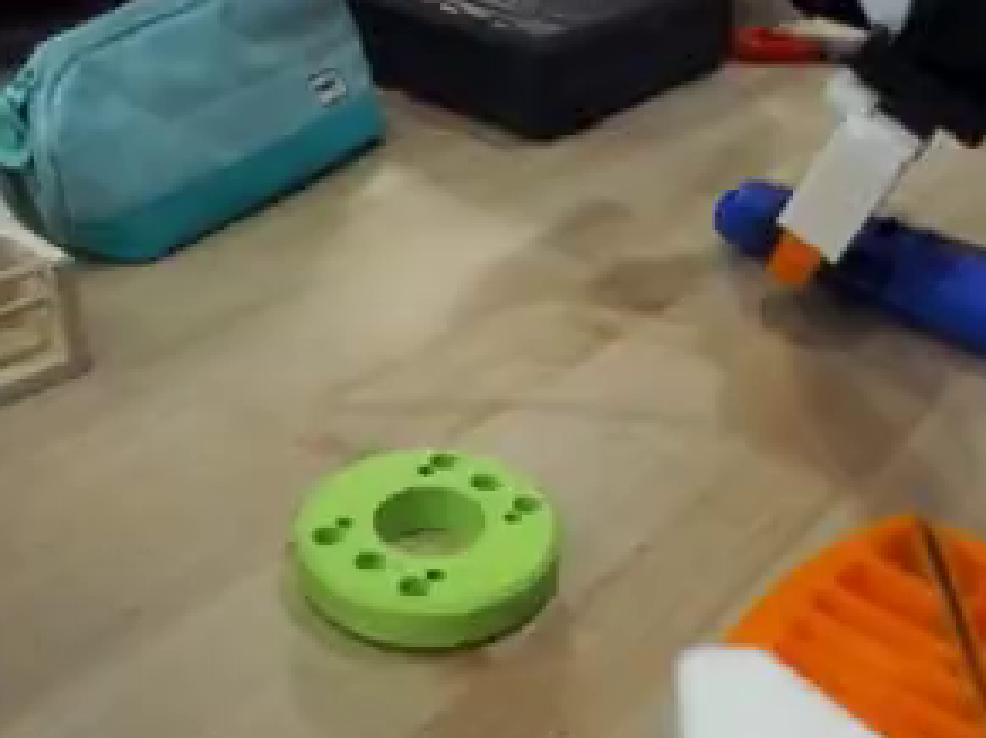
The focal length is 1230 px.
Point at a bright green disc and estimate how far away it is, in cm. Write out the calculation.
Position in the image: (421, 529)
Edge pixels: (296, 550), (557, 550)
Size in the image = 557 - 296 = 261 px
Real size ≈ 8.5 cm
Depth = focal length × real size / size in the image = 1230 × 8.5 / 261 = 40.1 cm
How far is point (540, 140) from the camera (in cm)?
74.4
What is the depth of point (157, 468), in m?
0.459
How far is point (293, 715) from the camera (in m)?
0.371
